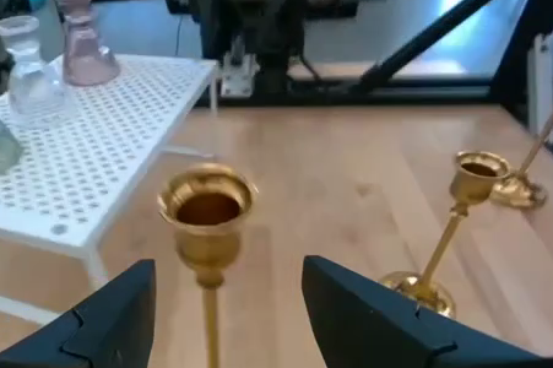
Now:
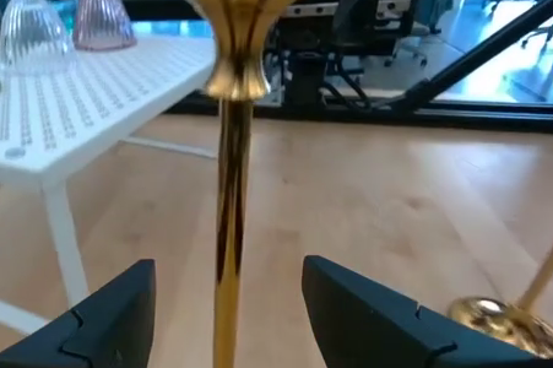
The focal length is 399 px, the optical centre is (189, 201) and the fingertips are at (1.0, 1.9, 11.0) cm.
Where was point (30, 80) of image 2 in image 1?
[42, 132]
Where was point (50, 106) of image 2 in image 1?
[69, 167]
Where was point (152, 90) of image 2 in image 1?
[153, 133]
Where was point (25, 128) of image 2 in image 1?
[57, 197]
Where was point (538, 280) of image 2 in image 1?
[438, 250]
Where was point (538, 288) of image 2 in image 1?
[438, 258]
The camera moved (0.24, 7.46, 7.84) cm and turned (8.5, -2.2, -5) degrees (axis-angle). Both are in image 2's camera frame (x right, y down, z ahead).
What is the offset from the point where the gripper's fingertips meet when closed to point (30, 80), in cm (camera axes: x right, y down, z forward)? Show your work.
Same point in image 1: (42, 132)
Lens distortion: small
With the camera's turn undone = (42, 132) rotated by (-8.5, 2.2, 5) degrees = (65, 181)
Shift in y = 181 - 80 = 101 px
Pixels from centre = 181 - 201 = -20 px
Depth = (focal length * move down - pixels from centre * move ahead) / shift = (399 * 7.46 - (-20) * 7.84) / 101 = (2976.54 - (-156.8)) / 101 = 3133.34 / 101 = 31.0 cm
Right of the camera: about -12.6 cm
Down from the camera: about -9.5 cm
Offset = (right, down, depth) - fingertips = (-12.6, -9.5, 31.0) - (1.0, 1.9, 11.0) = (-13.6, -11.4, 20.0) cm
Between the fingers? no
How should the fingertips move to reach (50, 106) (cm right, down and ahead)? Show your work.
Same point in image 1: (69, 167)
Lens distortion: small
With the camera's turn undone = (69, 167) rotated by (-8.5, 2.2, 5) degrees = (87, 217)
Shift in y = 217 - 106 = 111 px
Pixels from centre = 217 - 201 = 16 px
Depth = (focal length * move down - pixels from centre * move ahead) / shift = (399 * 7.46 - 16 * 7.84) / 111 = (2976.54 - 125.44) / 111 = 2851.1 / 111 = 25.7 cm
Right of the camera = (x - centre x) * depth / focal length = (50 - 189) * 25.7 / 399 = -9.0 cm
Down from the camera = (y - centre y) * depth / focal length = (106 - 201) * 25.7 / 399 = -6.1 cm
Offset = (right, down, depth) - fingertips = (-9.0, -6.1, 25.7) - (1.0, 1.9, 11.0) = (-10.0, -8.0, 14.7) cm
Between the fingers? no
